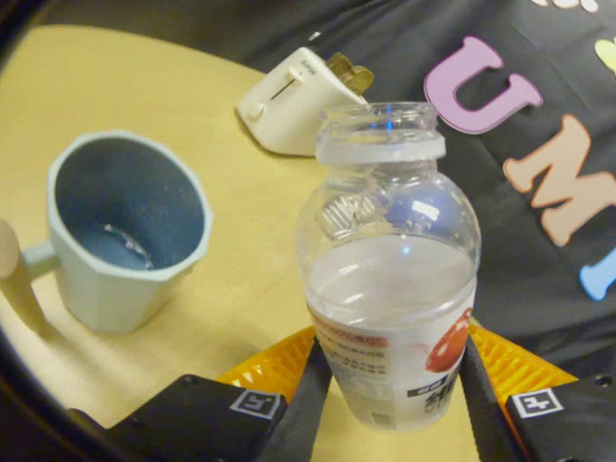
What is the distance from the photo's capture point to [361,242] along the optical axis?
0.083 meters

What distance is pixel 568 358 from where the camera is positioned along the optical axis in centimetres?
58.4

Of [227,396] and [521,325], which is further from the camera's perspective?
[521,325]

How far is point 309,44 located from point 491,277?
40.12 inches

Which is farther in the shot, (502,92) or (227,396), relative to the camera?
(502,92)

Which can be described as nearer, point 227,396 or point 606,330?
point 227,396

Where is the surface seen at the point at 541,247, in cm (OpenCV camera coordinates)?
(62.6, 6.7, 60.9)

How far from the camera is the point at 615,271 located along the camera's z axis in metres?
0.500

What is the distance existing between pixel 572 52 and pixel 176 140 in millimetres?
1065

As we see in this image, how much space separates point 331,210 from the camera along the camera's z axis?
0.088 m

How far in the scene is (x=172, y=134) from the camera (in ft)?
0.987

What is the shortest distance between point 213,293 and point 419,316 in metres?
0.169

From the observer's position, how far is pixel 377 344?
8.4 cm

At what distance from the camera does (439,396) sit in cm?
10.1

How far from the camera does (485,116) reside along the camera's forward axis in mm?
616

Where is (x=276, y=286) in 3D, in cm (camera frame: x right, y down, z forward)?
(-3.1, 5.7, 25.7)

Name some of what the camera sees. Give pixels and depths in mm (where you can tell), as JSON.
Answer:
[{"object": "bottle", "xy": [390, 273], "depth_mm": 80}, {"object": "cup", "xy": [125, 228]}]

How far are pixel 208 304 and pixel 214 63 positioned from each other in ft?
1.993
